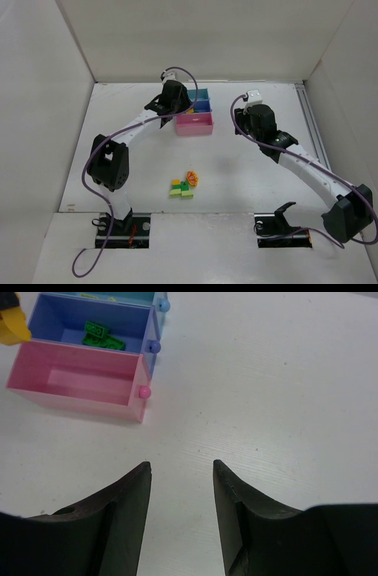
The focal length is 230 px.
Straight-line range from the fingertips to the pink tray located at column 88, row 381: 11.5 inches.
